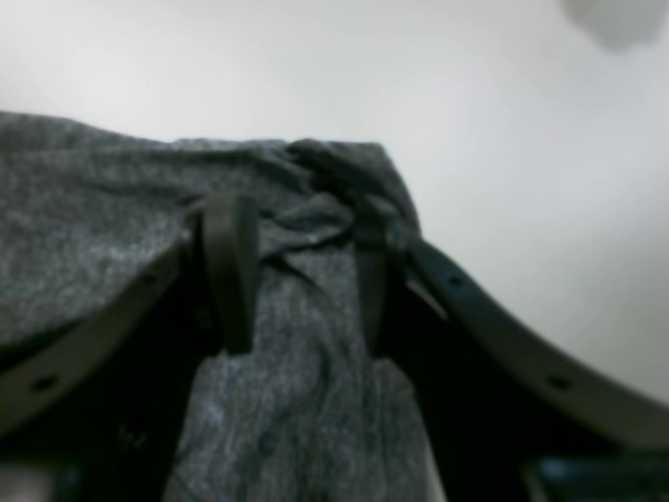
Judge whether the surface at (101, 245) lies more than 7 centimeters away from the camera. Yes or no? yes
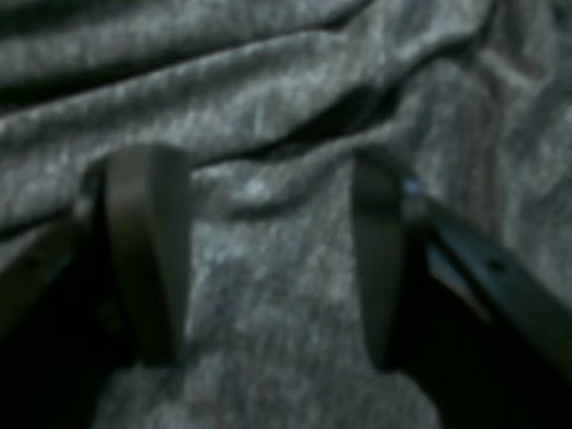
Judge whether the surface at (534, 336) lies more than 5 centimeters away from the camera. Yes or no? yes
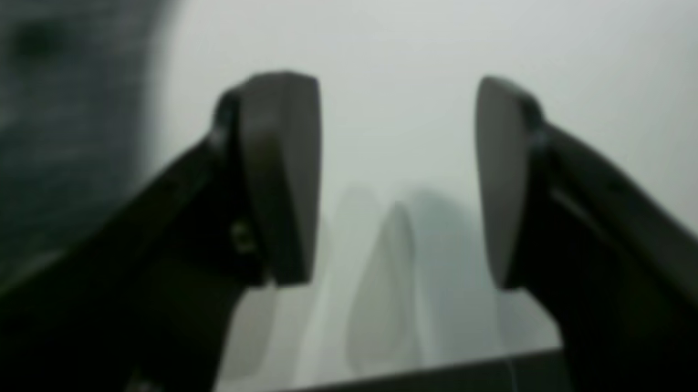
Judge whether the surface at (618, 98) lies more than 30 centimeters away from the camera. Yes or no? no
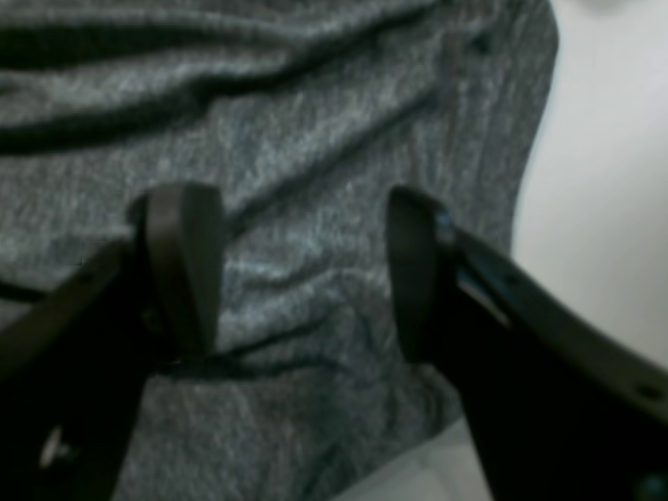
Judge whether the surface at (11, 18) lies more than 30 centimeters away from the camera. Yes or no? no
